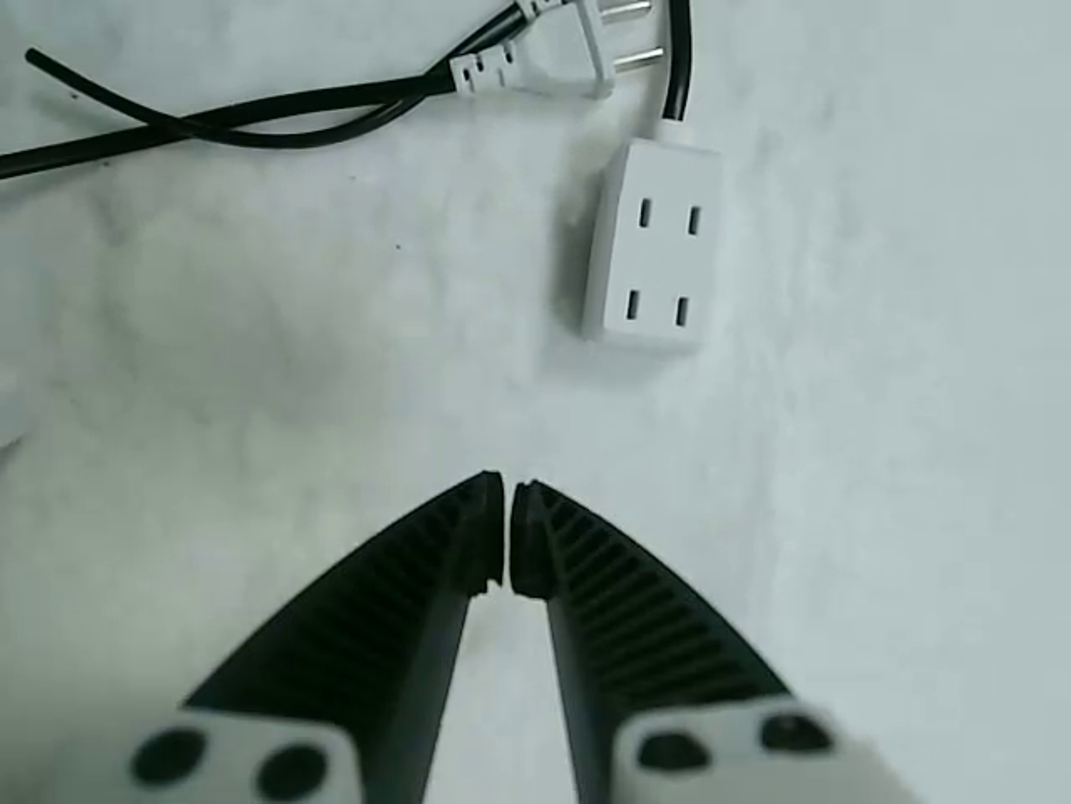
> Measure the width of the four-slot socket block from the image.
About 3.0 cm, judging by the image.
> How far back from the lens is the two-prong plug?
Around 18.5 cm.
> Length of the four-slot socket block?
Roughly 4.7 cm at its longest.
